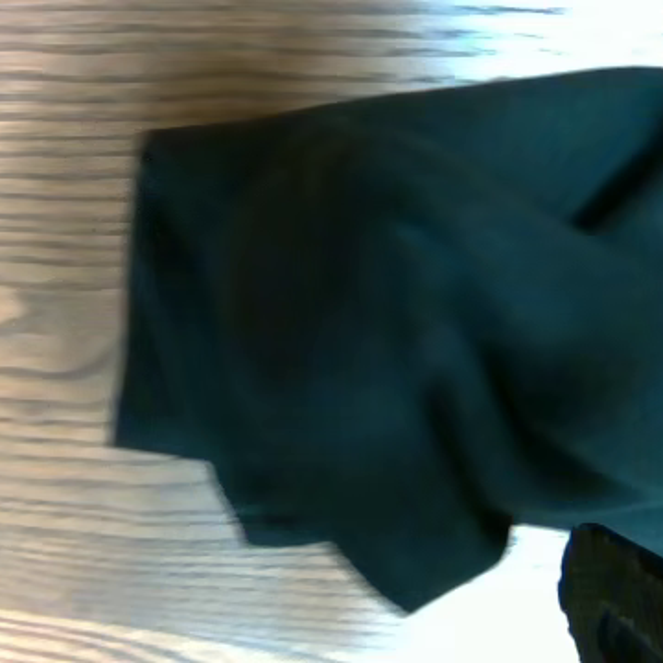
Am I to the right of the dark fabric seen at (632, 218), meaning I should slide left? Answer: no
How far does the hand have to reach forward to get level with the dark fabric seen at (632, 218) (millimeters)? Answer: Estimated 50 mm.
